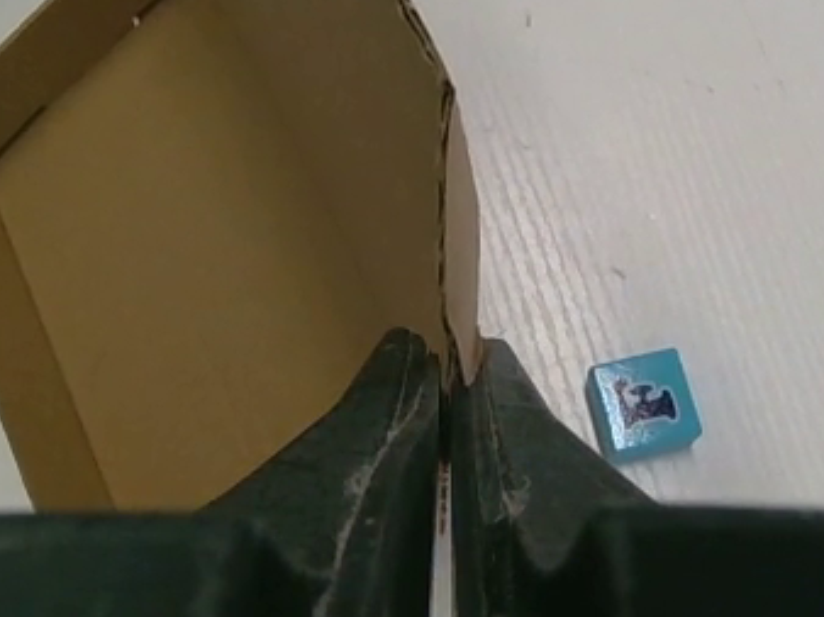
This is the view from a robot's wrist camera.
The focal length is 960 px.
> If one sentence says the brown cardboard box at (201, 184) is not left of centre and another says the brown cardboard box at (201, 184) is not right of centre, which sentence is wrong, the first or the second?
the first
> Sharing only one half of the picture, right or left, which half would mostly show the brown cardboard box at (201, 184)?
left
